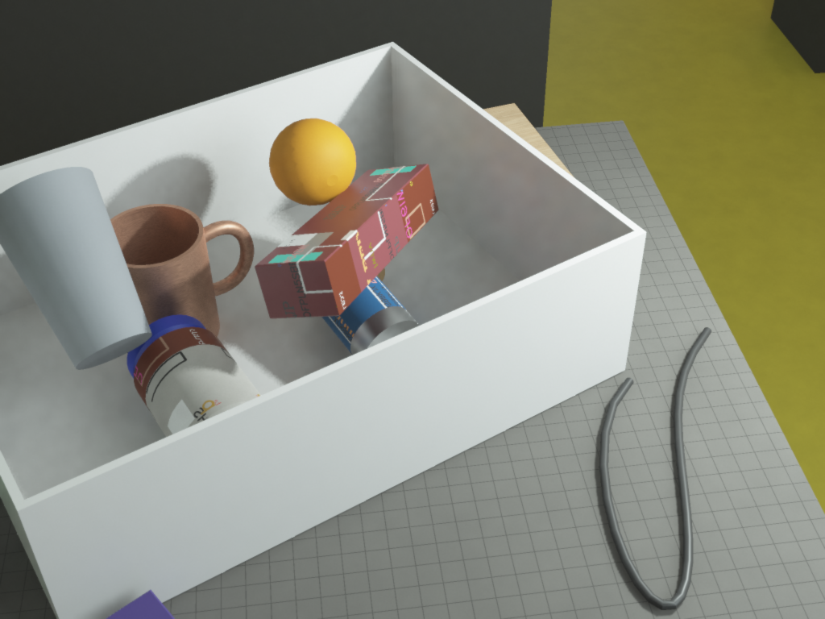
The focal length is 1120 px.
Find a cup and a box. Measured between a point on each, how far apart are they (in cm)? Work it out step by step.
Cup: pixel (72, 264), depth ≈ 67.6 cm
Box: pixel (346, 243), depth ≈ 68.9 cm
Gap in the image plane ≈ 16.5 cm
Depth gap = 68.9 - 67.6 = 1.3 cm
Total distance = sqrt(gap in the image plane^2 + depth gap^2) = sqrt(16.5^2 + 1.3^2) = 16.6 cm
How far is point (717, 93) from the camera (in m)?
2.801
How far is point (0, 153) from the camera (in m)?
1.338
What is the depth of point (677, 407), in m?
0.746
